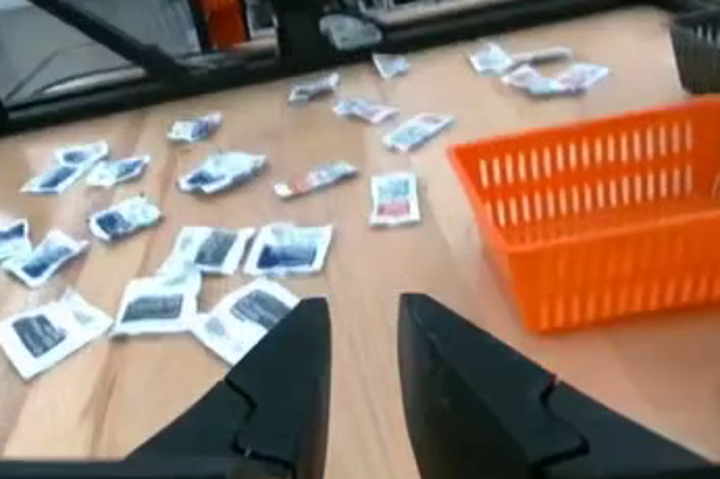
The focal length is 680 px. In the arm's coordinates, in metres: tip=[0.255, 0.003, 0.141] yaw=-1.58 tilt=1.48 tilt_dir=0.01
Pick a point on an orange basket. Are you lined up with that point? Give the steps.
Orange basket: pixel (621, 207)
Where the gripper would land if lowered vertically: below the picture
Error right in the picture ≈ 0.149 m
Error up in the picture ≈ 0.249 m
Picture right, in the arm's axes = (cos(yaw), sin(yaw)) = (cos(-1.58), sin(-1.58)) = (-0.009, -1.000)
Picture up, in the arm's axes = (-sin(yaw), cos(yaw)) = (1.000, -0.009)
Move = error right × picture right + error up × picture up = 0.149 × (-0.009, -1.000) + 0.249 × (1.000, -0.009) = (0.248, -0.151) m
Goal = tip + move = (0.255, 0.003) + (0.248, -0.151) = (0.503, -0.148) m
Length of the move = √(0.248² + (-0.151)²) = 0.290 m
Lined up (within 0.02 m)? 0.290 ≥ 0.02, so no
